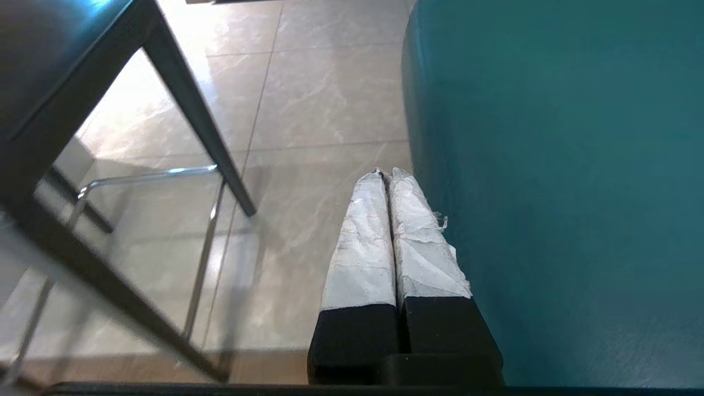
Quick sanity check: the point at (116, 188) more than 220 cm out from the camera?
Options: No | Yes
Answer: No
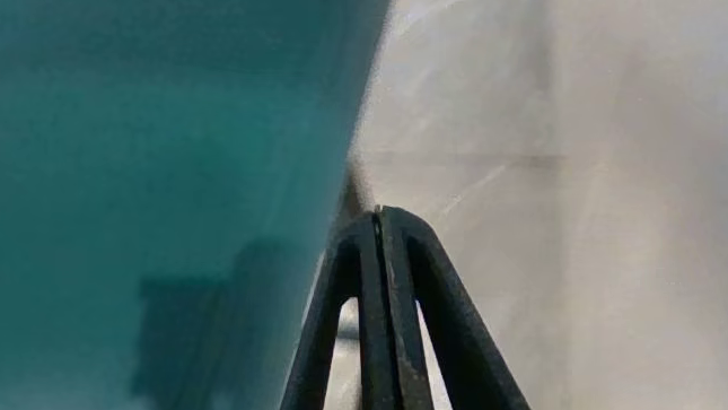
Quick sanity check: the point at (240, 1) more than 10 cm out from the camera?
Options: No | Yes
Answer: Yes
